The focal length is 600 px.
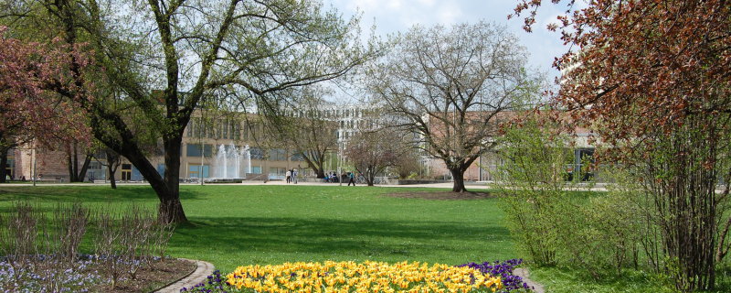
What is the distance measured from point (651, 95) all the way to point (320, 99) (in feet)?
44.6

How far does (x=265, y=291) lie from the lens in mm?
7145

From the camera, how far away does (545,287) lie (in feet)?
26.1

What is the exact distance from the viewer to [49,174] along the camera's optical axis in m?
62.2

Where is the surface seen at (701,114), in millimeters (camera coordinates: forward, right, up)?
(6500, 3633, 341)

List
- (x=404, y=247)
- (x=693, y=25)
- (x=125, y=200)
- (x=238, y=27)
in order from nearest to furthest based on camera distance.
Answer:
(x=693, y=25) → (x=404, y=247) → (x=238, y=27) → (x=125, y=200)

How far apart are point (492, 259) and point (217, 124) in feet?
32.4

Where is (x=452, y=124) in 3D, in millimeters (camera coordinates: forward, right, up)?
(34031, 4943, 1216)

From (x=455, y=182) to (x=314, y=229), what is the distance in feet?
68.7

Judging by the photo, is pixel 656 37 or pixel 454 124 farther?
pixel 454 124

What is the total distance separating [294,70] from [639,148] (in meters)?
11.3

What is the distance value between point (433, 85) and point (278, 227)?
18.6 meters

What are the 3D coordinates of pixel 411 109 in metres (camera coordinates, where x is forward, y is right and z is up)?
(35.50, 2.73, 2.19)

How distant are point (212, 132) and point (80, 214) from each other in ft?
32.0

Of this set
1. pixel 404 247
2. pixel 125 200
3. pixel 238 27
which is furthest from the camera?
pixel 125 200

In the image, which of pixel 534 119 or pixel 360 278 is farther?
pixel 534 119

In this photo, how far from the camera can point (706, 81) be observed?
5.45m

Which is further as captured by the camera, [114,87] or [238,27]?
[238,27]

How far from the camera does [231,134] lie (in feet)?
60.8

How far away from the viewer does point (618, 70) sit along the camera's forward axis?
6.14 metres

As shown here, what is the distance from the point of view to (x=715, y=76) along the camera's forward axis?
551 cm

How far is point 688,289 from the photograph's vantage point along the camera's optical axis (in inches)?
282

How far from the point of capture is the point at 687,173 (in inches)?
283
